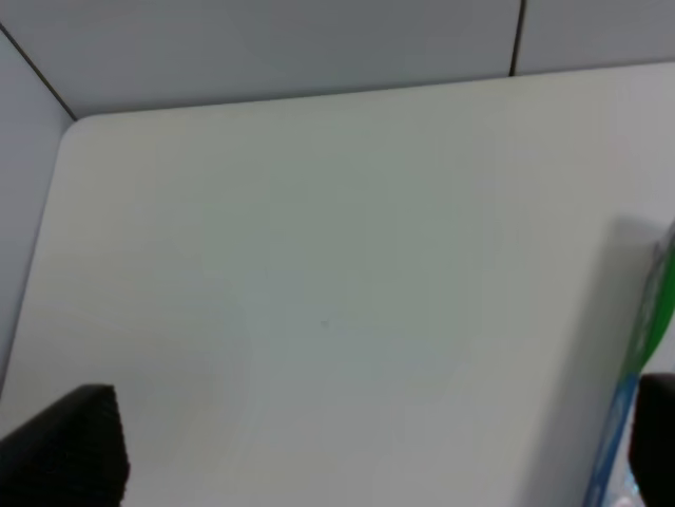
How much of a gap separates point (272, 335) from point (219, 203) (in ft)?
0.409

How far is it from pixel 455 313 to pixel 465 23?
0.702 ft

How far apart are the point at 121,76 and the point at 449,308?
321mm

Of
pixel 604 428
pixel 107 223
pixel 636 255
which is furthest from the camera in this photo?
pixel 107 223

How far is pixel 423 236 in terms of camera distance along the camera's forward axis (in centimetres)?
47.9

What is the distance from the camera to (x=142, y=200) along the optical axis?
1.728ft

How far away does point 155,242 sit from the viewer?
1.658ft

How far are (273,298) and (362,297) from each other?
6.5 centimetres

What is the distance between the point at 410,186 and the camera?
0.501m

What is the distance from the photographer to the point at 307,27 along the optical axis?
1.572 feet

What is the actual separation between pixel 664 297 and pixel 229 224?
0.308 m

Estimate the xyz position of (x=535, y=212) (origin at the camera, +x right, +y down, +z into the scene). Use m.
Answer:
(0.148, -0.027, 0.478)

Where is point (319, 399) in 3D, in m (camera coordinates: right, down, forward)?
(-0.011, 0.100, 0.429)

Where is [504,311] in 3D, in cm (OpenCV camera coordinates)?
(11.6, 4.2, 44.4)

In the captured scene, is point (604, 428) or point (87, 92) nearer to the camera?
point (604, 428)

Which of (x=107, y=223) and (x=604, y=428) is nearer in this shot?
(x=604, y=428)

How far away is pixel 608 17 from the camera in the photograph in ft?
1.578

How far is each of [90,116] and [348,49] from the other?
24.3 cm

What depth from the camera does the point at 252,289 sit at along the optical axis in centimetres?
47.5

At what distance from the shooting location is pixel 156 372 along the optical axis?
1.486 feet

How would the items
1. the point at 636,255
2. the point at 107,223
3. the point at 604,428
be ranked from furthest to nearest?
the point at 107,223 → the point at 636,255 → the point at 604,428

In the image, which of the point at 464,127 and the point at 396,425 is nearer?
the point at 396,425

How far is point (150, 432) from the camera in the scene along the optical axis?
1.421 ft
